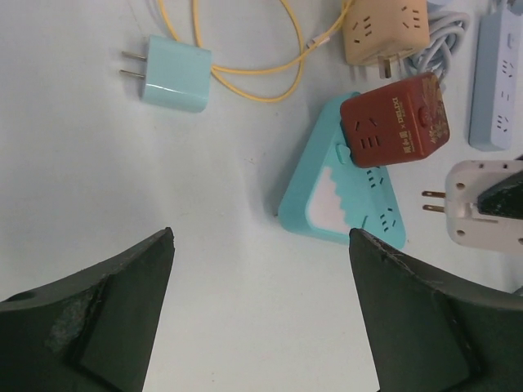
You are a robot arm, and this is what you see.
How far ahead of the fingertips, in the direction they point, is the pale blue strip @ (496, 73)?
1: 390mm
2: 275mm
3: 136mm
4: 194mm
2
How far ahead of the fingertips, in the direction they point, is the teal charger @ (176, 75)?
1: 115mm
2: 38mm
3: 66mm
1
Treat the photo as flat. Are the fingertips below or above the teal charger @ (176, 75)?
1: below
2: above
1
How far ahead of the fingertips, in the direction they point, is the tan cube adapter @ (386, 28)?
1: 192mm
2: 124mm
1
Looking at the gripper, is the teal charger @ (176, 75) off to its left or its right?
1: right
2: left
2
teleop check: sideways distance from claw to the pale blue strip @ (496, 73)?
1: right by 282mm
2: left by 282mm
1
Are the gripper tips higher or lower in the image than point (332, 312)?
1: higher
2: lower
1
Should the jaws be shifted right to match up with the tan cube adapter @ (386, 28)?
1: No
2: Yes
2
